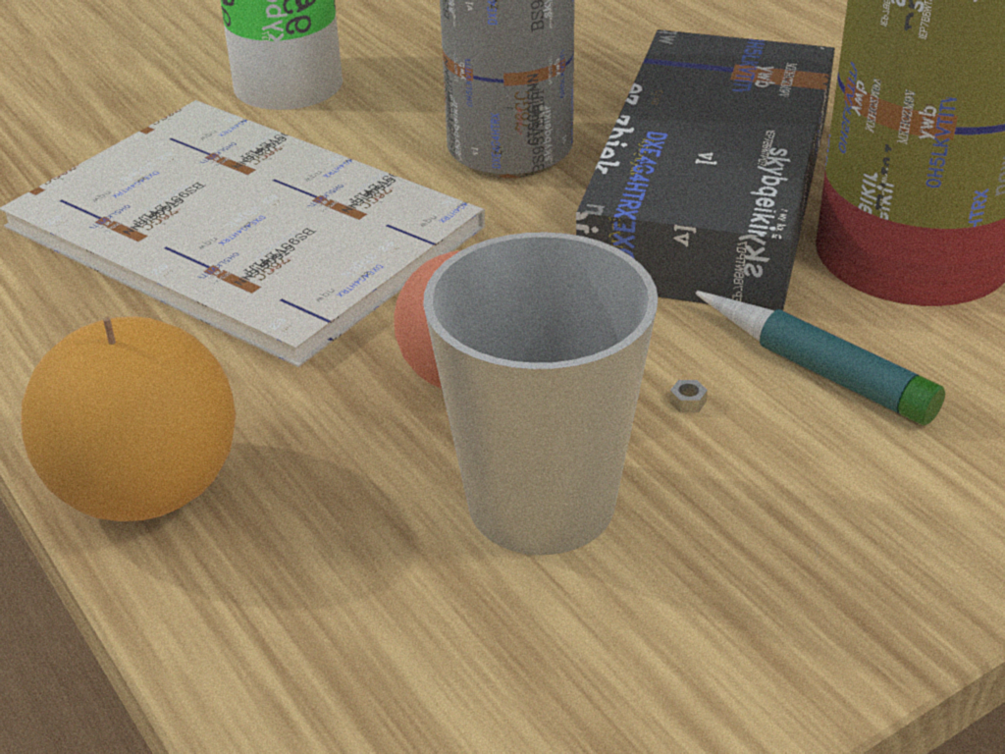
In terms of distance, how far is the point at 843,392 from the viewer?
1.948ft

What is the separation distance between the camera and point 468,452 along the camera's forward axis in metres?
0.504

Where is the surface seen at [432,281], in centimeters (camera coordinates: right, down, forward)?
(-2.4, -3.2, 49.6)

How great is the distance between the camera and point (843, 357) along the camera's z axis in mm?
586

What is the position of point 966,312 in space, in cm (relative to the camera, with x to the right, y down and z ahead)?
(20.0, -2.8, 63.4)

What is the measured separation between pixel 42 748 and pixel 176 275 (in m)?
0.862

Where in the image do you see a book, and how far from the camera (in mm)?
[245,228], 679 mm

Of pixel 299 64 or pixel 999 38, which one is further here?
pixel 299 64

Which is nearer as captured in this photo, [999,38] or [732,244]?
[999,38]

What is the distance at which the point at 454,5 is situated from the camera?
677mm

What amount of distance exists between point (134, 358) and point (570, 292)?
6.08 inches

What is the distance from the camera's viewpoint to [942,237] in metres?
0.616

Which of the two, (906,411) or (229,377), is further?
(229,377)

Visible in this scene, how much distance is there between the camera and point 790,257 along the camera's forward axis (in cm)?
62.5

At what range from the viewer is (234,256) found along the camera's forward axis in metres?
0.661

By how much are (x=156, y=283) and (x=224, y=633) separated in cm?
20.3

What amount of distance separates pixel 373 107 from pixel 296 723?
1.341ft

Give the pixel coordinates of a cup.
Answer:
[546, 413]

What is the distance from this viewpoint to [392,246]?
2.179ft
